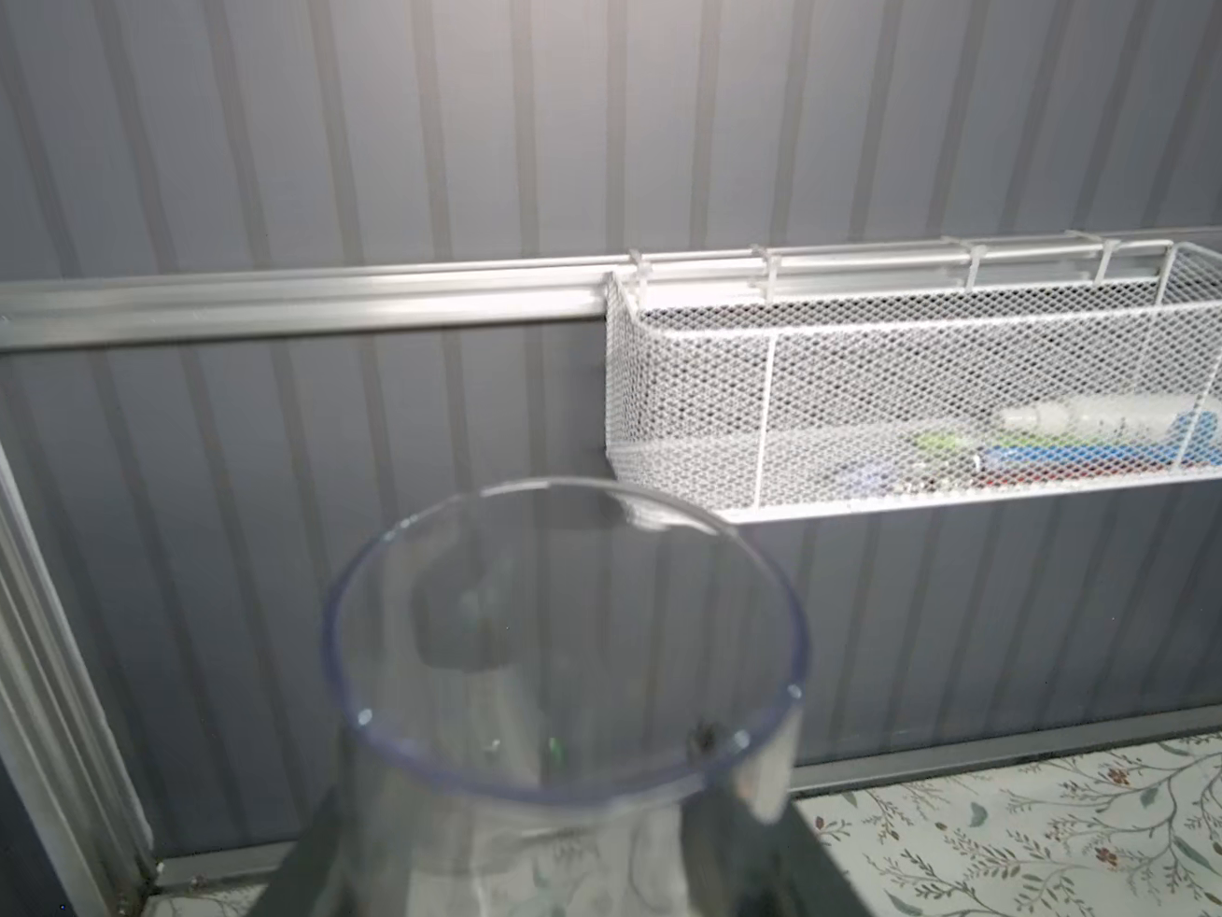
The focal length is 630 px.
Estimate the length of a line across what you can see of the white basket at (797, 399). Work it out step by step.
True span: about 16.5 cm
Opposite edges: (953, 254), (967, 501)
Apparent span = sqrt((967 - 953)^2 + (501 - 254)^2) = 247 px
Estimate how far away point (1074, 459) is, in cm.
38.4
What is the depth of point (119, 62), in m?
0.351
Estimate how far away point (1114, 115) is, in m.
0.425
